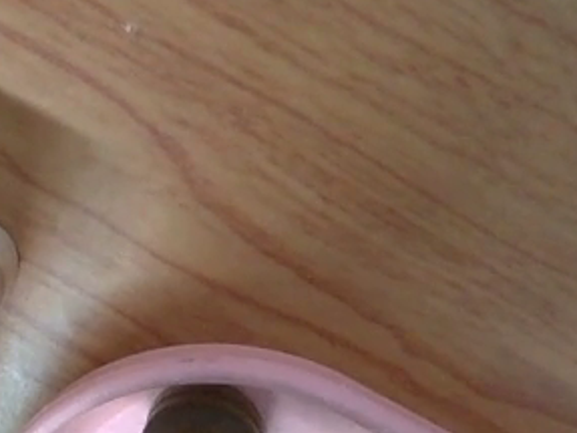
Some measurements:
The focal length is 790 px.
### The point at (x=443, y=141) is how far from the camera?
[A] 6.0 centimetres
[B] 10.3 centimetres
B

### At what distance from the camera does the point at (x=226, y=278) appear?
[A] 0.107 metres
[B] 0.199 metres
A

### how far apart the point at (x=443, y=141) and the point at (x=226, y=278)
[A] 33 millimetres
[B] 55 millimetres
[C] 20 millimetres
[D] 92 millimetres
A

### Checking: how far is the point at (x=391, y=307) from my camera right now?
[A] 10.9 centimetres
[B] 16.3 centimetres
A

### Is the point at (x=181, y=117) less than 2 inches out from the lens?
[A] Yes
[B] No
B

